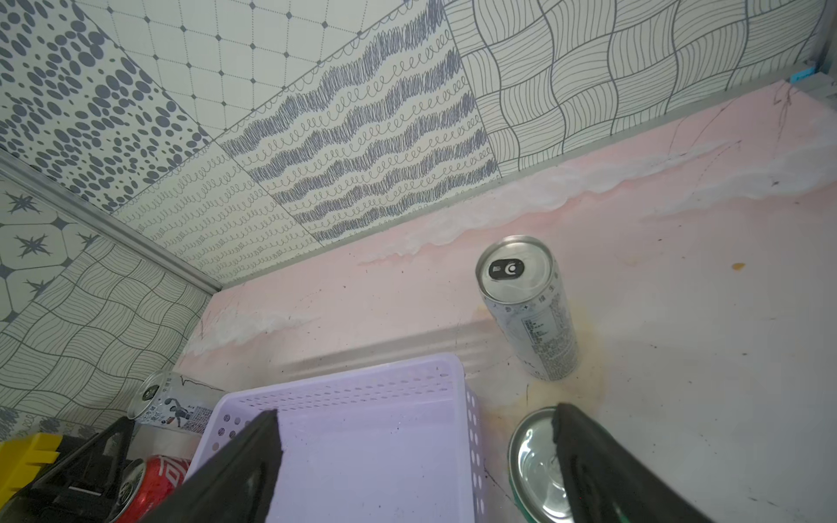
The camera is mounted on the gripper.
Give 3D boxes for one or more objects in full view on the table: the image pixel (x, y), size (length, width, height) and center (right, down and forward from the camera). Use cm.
- silver soda can: [519, 280]; [5.5, 5.1, 14.6]; [10.1, 5.0, 25.3] cm

